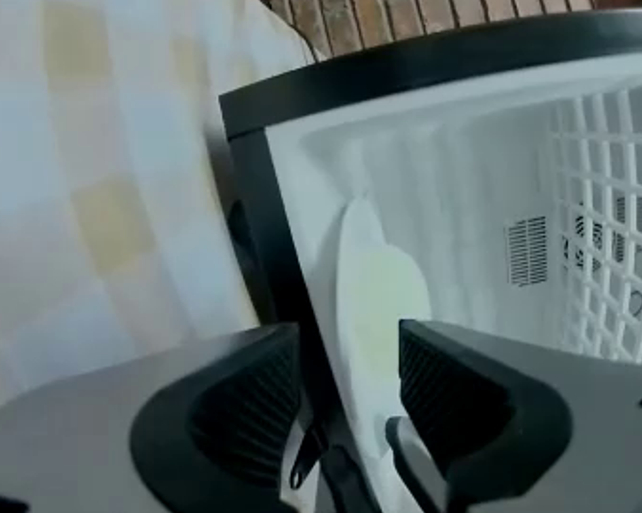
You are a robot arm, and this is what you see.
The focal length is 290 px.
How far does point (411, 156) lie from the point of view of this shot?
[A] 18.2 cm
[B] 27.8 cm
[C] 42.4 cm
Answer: B
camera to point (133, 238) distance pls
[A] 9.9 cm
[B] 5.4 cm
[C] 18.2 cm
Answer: A
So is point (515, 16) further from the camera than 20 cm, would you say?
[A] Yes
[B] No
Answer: A
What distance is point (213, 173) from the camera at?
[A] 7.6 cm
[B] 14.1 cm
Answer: B
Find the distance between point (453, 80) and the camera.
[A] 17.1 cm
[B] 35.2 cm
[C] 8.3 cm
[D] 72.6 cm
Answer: C
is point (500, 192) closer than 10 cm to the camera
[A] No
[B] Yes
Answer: A
